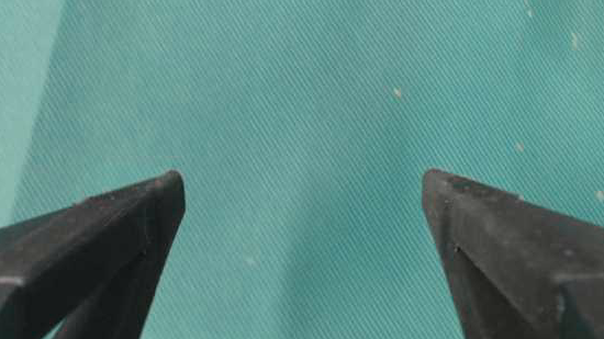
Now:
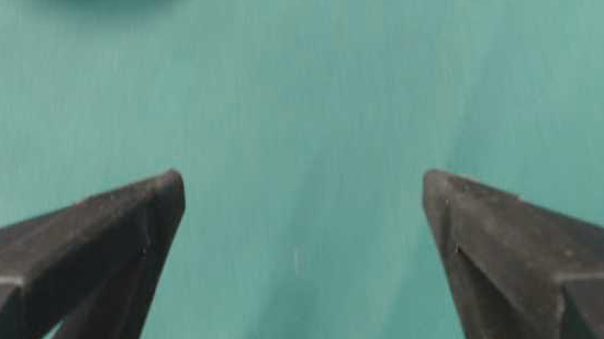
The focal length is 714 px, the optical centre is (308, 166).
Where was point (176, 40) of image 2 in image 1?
out of view
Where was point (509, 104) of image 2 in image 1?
out of view
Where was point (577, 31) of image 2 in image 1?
out of view
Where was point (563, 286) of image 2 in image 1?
on the gripper
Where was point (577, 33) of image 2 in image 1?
out of view
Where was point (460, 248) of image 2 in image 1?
on the gripper
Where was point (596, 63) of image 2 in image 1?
out of view
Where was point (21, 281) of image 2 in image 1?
on the gripper
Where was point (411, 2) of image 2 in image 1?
out of view
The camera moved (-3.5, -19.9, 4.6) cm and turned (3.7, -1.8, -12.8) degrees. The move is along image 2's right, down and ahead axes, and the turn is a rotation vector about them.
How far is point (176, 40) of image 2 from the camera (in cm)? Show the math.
Same point in image 1: out of view, so can't triangulate
Depth by eye ≈ 22.0 cm
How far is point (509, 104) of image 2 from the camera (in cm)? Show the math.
Same point in image 1: out of view, so can't triangulate
Depth by eye ≈ 22.8 cm
